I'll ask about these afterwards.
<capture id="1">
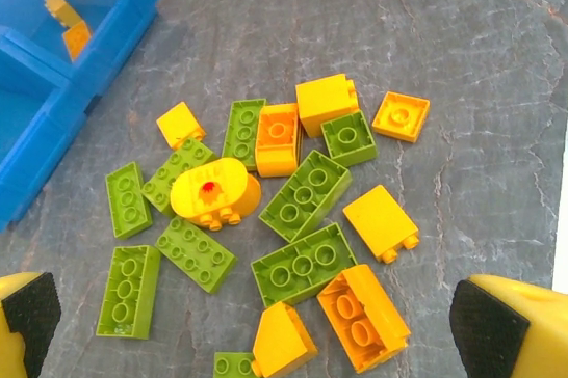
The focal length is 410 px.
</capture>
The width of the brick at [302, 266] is 3.5 cm.
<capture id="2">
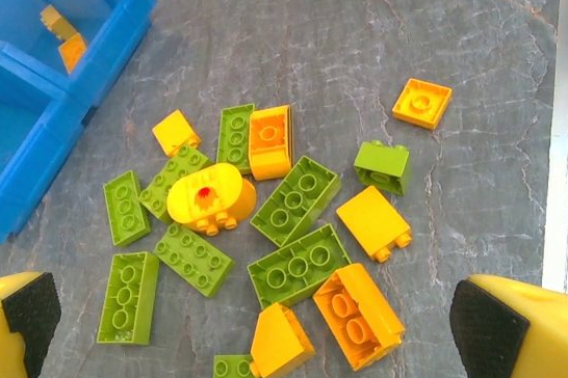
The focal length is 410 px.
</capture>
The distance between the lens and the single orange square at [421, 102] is 30.2 cm.
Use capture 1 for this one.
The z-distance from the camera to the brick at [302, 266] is 26.8 cm.
